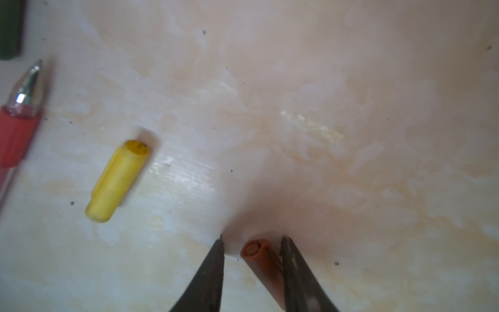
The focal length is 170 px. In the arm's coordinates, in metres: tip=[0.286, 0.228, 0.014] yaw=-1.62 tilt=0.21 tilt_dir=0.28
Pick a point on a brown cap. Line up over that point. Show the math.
Brown cap: at (260, 260)
Going straight down, the gripper lands at: (250, 248)
Error right in the picture: about 0.006 m
Error up in the picture: about 0.000 m
Picture right, in the arm's axes = (cos(yaw), sin(yaw)) = (cos(-1.62), sin(-1.62)) = (-0.049, -0.999)
Picture up, in the arm's axes = (-sin(yaw), cos(yaw)) = (0.999, -0.049)
Move = error right * picture right + error up * picture up = 0.006 * (-0.049, -0.999) + 0.000 * (0.999, -0.049) = (0.000, -0.006) m
New position = tip + move = (0.286, 0.228) + (0.000, -0.006) = (0.286, 0.222) m
Length of the move = sqrt(0.000^2 + (-0.006)^2) = 0.006 m
Already lined up (within 0.02 m)? 0.006 < 0.02, so yes
